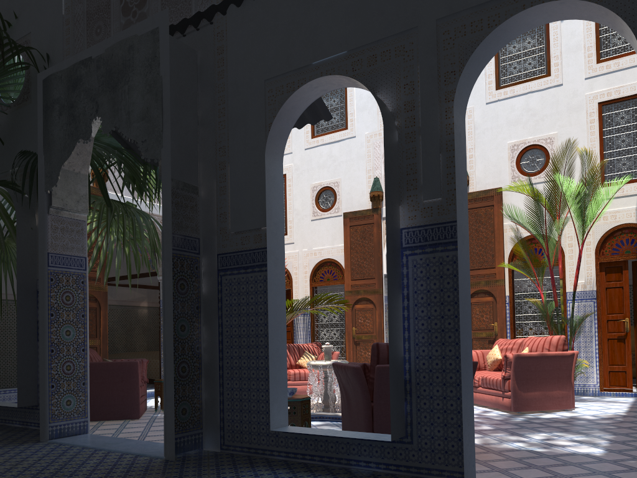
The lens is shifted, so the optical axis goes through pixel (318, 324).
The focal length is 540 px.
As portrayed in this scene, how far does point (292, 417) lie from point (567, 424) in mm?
2243

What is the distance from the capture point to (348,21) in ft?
8.58

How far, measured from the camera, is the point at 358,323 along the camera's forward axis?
7742 mm

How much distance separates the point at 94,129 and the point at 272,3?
1.53 m

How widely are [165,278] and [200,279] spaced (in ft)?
0.95

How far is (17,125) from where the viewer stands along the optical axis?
13.8 feet

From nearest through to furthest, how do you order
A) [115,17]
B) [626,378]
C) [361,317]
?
[115,17] → [626,378] → [361,317]

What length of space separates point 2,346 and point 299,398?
21.3 feet

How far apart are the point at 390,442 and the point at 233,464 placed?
805 millimetres

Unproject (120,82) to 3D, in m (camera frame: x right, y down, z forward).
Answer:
(-1.12, -1.37, 3.08)

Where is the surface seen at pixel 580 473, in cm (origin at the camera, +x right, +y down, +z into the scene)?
(132, 75, 275)

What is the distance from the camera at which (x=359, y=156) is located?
786cm

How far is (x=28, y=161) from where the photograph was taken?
4.02 metres

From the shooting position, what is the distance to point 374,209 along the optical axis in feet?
25.0

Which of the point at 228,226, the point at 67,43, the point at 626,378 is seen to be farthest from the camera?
the point at 626,378

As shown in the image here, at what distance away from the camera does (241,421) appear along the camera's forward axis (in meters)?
2.96

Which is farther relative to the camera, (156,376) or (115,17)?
(156,376)

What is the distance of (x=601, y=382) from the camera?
613 cm

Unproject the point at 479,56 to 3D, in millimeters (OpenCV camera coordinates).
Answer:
(645, -1074, 2184)

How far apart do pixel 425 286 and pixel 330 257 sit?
5.78 meters

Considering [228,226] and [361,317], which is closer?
[228,226]

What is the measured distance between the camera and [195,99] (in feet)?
10.3

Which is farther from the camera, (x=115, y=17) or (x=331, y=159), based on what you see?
(x=331, y=159)
